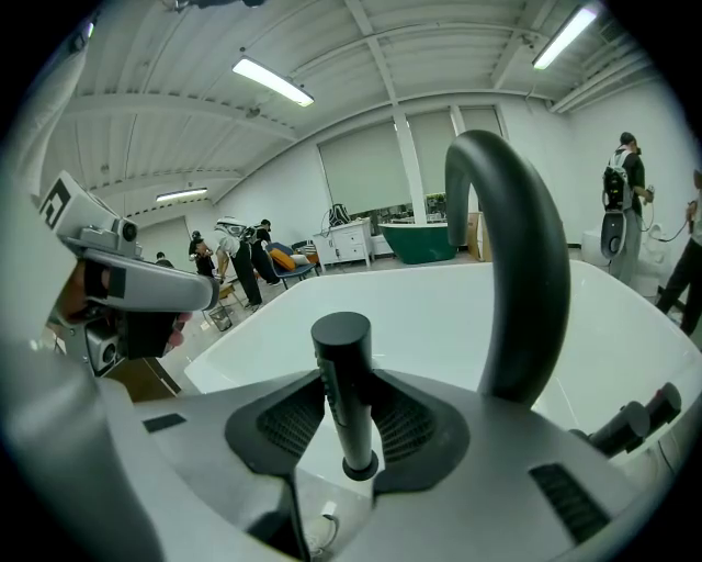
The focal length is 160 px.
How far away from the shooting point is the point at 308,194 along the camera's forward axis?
309.2 cm

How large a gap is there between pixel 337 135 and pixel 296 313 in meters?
3.327

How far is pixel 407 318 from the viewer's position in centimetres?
73.8

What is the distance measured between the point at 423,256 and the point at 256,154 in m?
3.895

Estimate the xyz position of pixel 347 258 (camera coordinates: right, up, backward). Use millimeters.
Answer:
(-61, 463, -2876)

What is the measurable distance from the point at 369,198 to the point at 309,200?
47.80 inches

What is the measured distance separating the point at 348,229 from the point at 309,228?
1.192m

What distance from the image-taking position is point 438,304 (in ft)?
2.168

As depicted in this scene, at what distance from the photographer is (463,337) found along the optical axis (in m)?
0.647

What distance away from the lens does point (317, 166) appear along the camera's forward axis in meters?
2.783

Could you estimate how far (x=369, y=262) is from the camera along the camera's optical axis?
281.1 cm

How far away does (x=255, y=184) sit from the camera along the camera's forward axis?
3265 millimetres

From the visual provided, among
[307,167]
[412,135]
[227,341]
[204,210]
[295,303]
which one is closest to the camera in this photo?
[227,341]

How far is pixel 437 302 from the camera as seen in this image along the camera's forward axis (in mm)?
660

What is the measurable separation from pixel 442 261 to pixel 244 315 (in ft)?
9.676

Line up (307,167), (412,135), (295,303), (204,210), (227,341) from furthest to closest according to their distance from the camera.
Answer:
(204,210) > (307,167) > (412,135) > (295,303) > (227,341)

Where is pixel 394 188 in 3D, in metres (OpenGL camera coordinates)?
(0.789, 1.746, -2.690)

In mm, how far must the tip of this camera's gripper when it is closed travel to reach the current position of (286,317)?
638

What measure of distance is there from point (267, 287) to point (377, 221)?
2512 mm

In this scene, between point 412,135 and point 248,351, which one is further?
point 412,135

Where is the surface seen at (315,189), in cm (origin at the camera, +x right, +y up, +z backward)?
(-70.5, 191.4, -300.9)

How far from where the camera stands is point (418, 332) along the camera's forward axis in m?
0.734

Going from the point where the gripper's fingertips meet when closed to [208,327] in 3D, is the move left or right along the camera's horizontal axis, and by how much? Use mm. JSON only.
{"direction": "left", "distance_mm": 2039}

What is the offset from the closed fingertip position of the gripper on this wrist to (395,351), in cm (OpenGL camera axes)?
(24.1, -29.6, -70.7)

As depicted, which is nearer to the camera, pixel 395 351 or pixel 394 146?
pixel 395 351

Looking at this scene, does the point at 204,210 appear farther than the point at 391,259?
Yes

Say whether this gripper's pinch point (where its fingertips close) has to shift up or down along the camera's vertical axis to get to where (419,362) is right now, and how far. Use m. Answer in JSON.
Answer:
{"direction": "down", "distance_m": 0.338}
